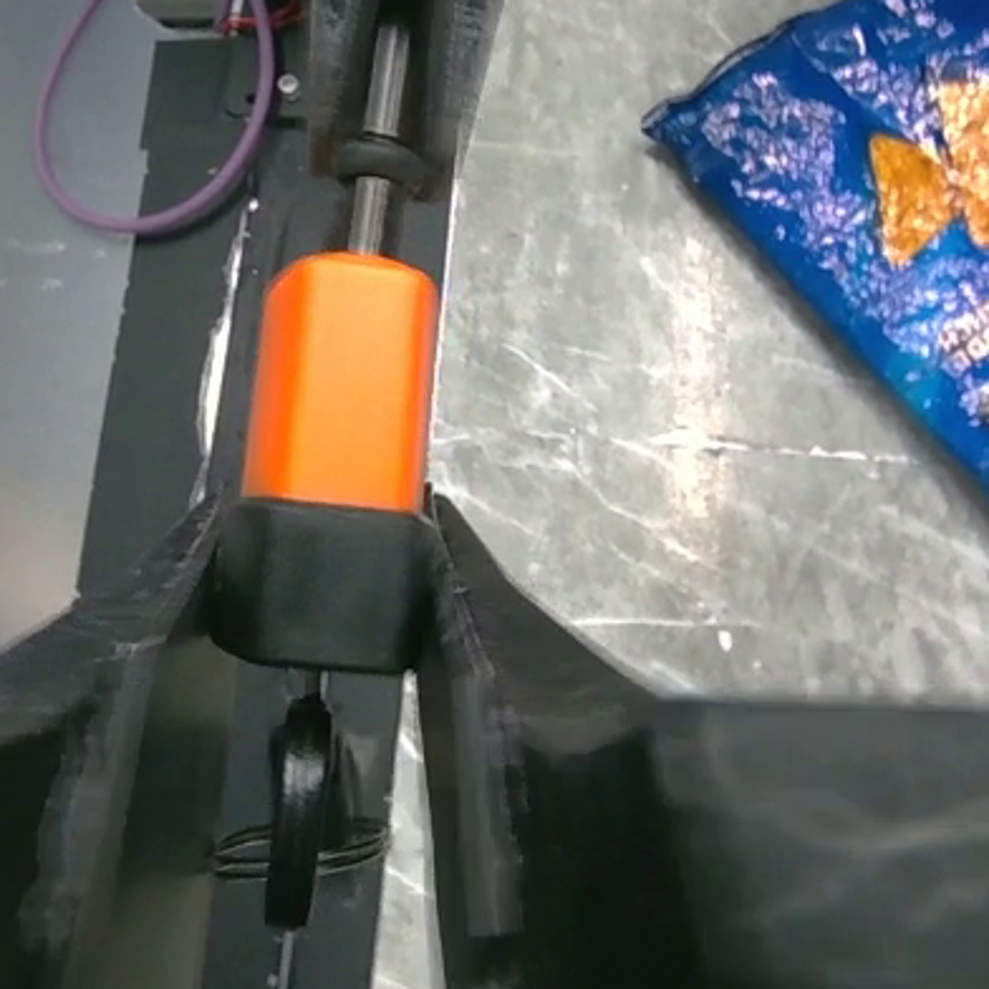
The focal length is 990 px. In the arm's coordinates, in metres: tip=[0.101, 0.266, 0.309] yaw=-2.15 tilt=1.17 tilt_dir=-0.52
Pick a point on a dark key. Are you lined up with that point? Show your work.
Dark key: at (304, 788)
Where the gripper would land if lowered straight down: (326, 518)
Gap right in the image ≈ 0.006 m (measured in the arm's xy plane; from this camera angle, the point appears left of the landing spot)
Gap up in the image ≈ -0.034 m
Image right, in the arm's axes = (cos(yaw), sin(yaw)) = (cos(-2.15), sin(-2.15)) = (-0.547, -0.837)
Image up, in the arm's axes = (-sin(yaw), cos(yaw)) = (0.837, -0.547)
Move = gap right × image right + gap up × image up = 0.006 × (-0.547, -0.837) + (-0.034) × (0.837, -0.547) = (-0.032, 0.014) m
Target = tip + move = (0.101, 0.266) + (-0.032, 0.014) = (0.069, 0.280) m
Distance to move = √((-0.032)² + 0.014²) = 0.035 m
Lined up (within 0.02 m)? 0.035 ≥ 0.02, so no
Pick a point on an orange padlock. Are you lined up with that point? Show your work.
Orange padlock: at (344, 377)
Where the gripper would land if lowered straight down: (326, 518)
Gap right in the image ≈ 0.012 m
Gap up in the image ≈ 0.005 m
Image right, in the arm's axes = (cos(yaw), sin(yaw)) = (cos(-2.15), sin(-2.15)) = (-0.547, -0.837)
Image up, in the arm's axes = (-sin(yaw), cos(yaw)) = (0.837, -0.547)
Move = gap right × image right + gap up × image up = 0.012 × (-0.547, -0.837) + 0.005 × (0.837, -0.547) = (-0.002, -0.013) m
Target = tip + move = (0.101, 0.266) + (-0.002, -0.013) = (0.099, 0.253) m
Distance to move = √((-0.002)² + (-0.013)²) = 0.013 m
Lined up (within 0.02 m)? 0.013 < 0.02, so yes
